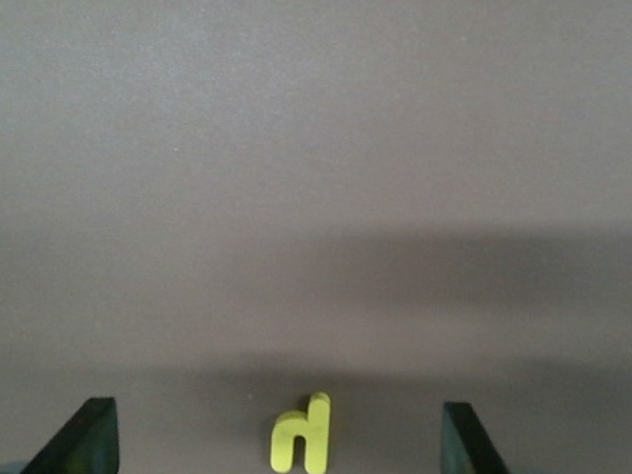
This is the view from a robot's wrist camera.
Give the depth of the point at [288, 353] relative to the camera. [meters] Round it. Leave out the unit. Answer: 0.24
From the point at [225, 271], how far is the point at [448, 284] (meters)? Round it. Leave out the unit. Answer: 0.09
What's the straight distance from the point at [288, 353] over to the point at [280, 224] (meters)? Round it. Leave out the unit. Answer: 0.05
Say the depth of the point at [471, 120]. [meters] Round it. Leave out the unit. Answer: 0.22
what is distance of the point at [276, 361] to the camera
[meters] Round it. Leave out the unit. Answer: 0.24
